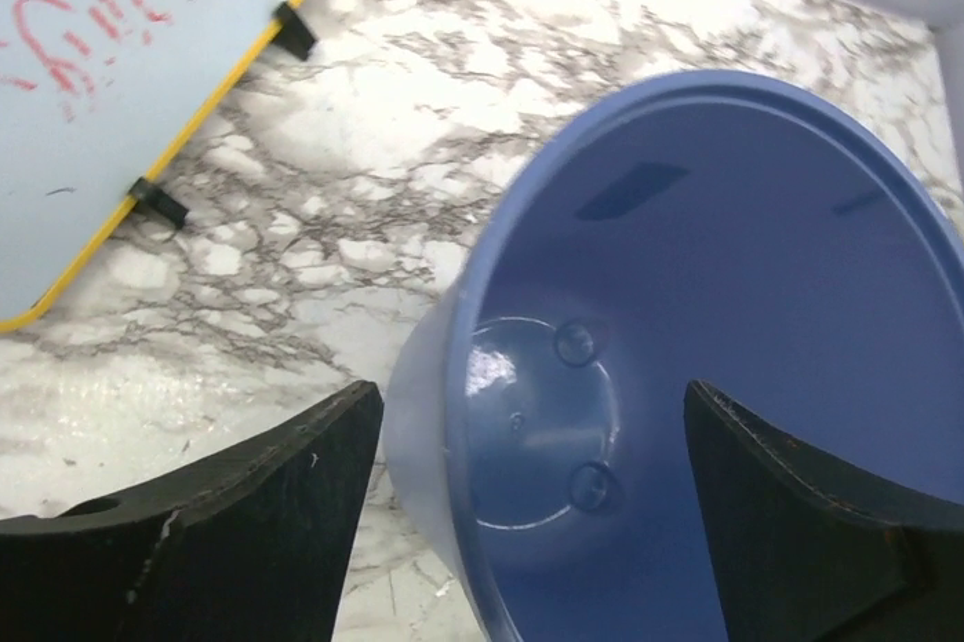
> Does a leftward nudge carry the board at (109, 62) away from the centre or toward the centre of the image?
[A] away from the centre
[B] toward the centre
A
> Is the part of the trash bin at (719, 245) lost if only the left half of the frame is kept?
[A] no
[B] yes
B
